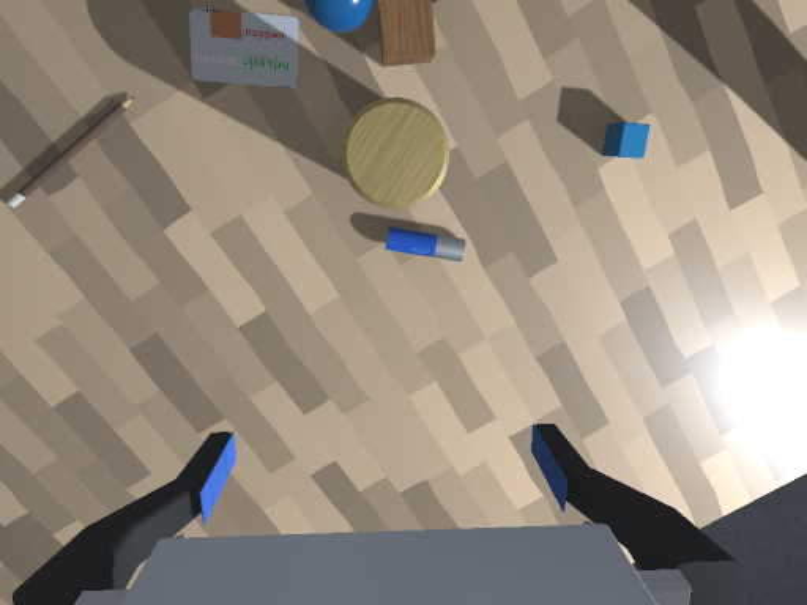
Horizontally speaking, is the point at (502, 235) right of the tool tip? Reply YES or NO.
YES

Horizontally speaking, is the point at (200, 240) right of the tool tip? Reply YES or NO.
NO

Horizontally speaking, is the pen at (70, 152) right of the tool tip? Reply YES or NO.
NO

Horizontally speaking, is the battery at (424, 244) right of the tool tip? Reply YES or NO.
YES

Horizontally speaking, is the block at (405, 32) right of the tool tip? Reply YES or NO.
YES

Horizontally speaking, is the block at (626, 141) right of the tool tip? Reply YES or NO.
YES

